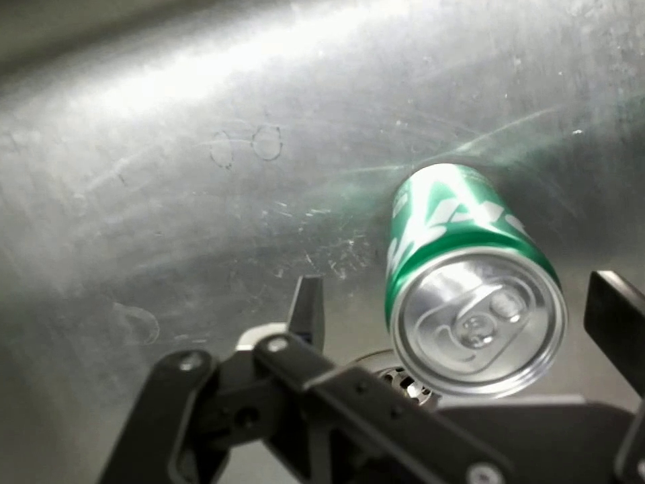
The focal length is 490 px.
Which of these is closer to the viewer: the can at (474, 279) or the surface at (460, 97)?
The can at (474, 279)
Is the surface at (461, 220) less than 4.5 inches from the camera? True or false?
False
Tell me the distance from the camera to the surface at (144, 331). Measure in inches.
~11.1 inches
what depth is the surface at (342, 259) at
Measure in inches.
~10.2 inches
